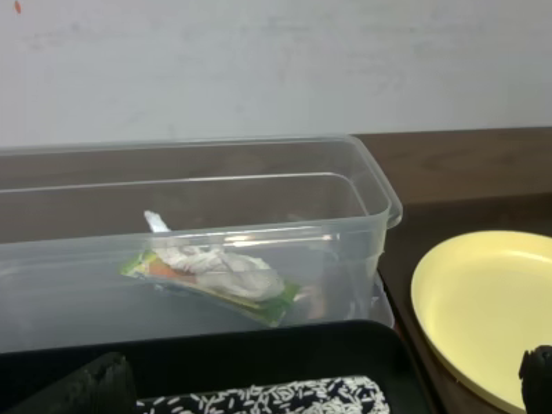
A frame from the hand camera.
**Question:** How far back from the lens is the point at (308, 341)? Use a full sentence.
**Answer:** As far as I can tell, the point at (308, 341) is 0.266 meters from the camera.

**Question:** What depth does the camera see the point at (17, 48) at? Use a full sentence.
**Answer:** Relative to the camera, the point at (17, 48) sits at a depth of 0.534 meters.

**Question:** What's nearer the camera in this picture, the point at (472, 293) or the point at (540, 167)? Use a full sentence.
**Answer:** Of the point at (472, 293) and the point at (540, 167), the camera is closer to the point at (472, 293).

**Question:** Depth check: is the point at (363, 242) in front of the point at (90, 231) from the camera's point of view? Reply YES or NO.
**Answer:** YES

